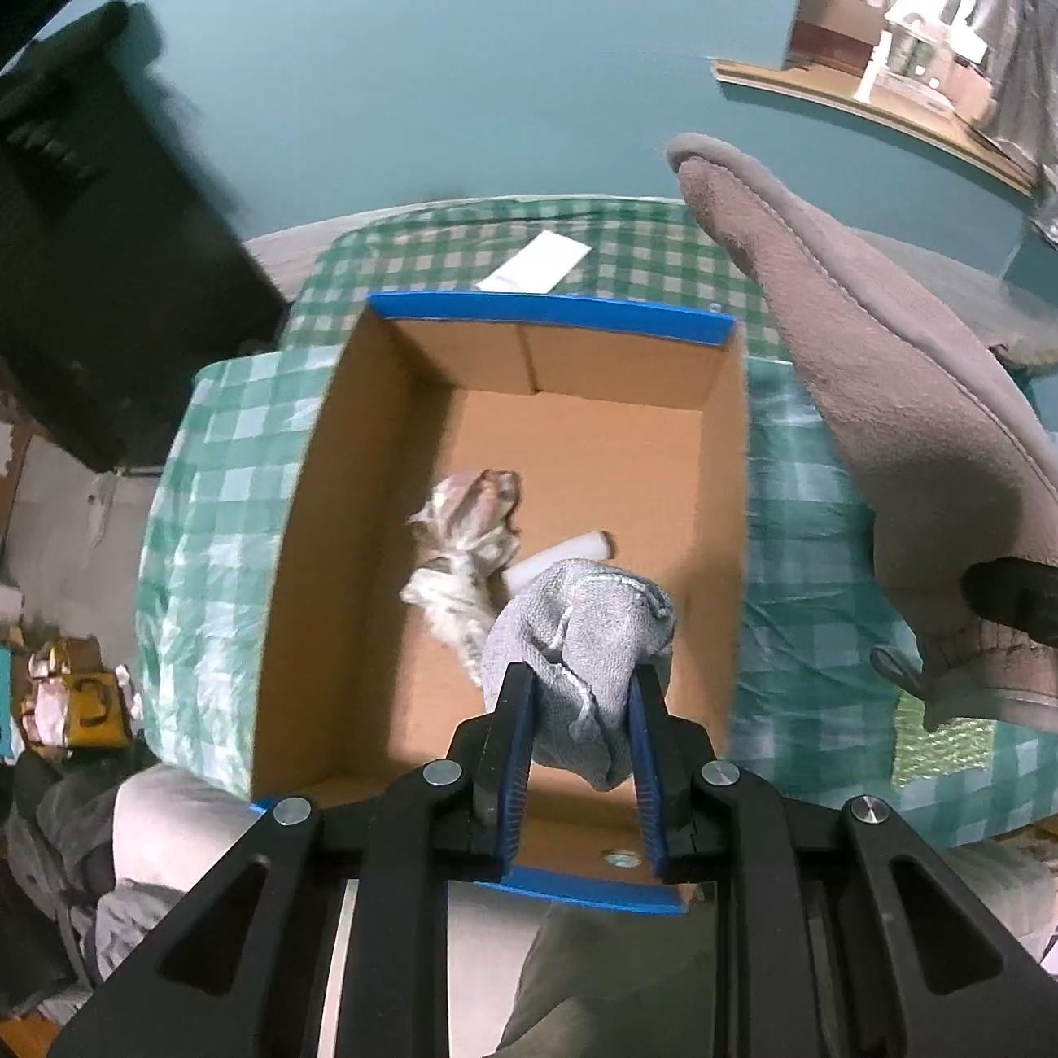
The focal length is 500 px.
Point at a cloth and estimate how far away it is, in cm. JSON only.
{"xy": [586, 622], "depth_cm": 11.6}
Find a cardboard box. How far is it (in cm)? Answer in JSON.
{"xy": [613, 405], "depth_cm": 35.1}
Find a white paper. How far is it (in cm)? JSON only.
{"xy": [549, 255], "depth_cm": 78.5}
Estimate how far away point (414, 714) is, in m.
0.31
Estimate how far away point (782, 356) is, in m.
0.73
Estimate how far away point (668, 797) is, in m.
0.07
